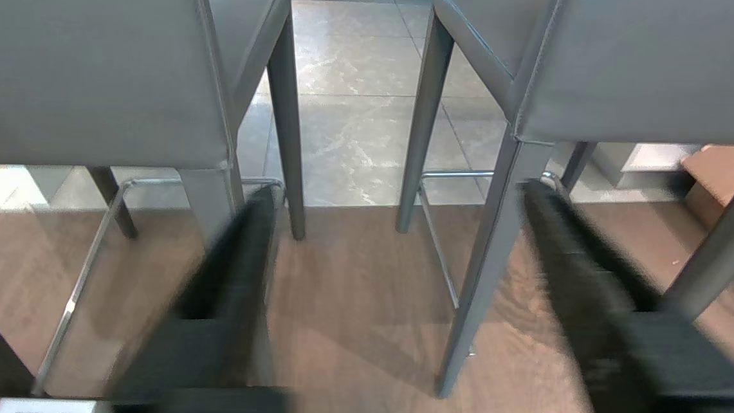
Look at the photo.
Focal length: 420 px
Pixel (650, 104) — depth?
38.2 centimetres.
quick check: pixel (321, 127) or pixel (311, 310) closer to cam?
Pixel (311, 310).
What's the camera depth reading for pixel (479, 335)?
85.8 centimetres.
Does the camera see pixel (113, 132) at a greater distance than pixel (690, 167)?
Nope.
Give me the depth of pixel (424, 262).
99.2 centimetres.
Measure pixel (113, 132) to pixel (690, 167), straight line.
131.2 centimetres.
